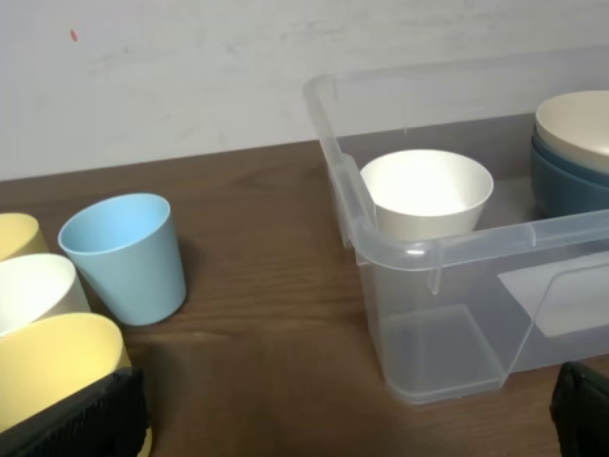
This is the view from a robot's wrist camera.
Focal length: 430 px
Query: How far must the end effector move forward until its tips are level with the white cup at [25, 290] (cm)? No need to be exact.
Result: 17
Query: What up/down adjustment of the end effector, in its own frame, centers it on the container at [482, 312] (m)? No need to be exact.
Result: down by 0.06
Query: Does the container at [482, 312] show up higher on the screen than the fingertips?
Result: yes
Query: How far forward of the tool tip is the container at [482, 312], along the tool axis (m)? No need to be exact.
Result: 0.11
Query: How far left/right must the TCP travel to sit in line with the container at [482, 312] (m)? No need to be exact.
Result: right by 0.07
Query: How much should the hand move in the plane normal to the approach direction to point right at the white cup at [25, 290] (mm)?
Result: left by 211 and down by 84
